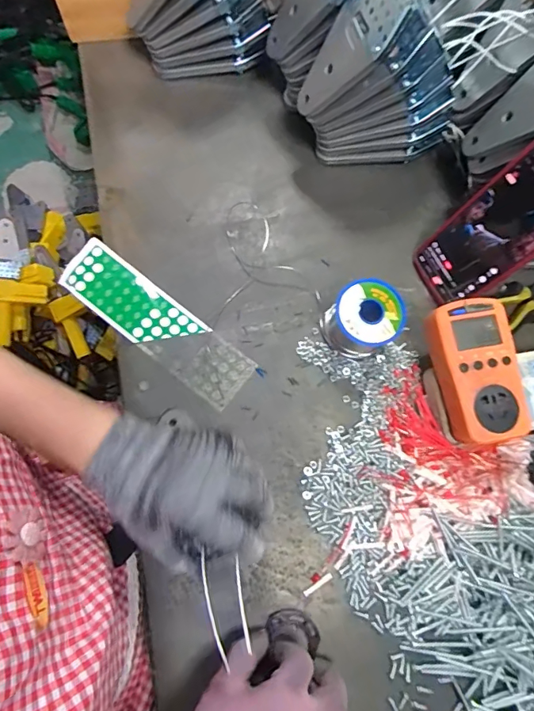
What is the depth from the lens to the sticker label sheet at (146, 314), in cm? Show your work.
Opposite edges: (74, 256), (240, 389)
Real size parallel to the image plane ≈ 22.0 cm
Apparent size = √((240 - 74)² + (389 - 256)²) = 213 px
Focal length ≈ 460 px
Depth = focal length · real size / apparent size = 460 · 22.0 / 213 = 47.5 cm
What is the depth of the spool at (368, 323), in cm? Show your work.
Opposite edges: (320, 320), (407, 320)
Real size parallel to the image plane ≈ 8.6 cm
Apparent size = 407 - 320 = 87 px
Depth = focal length · real size / apparent size = 460 · 8.6 / 87 = 45.5 cm
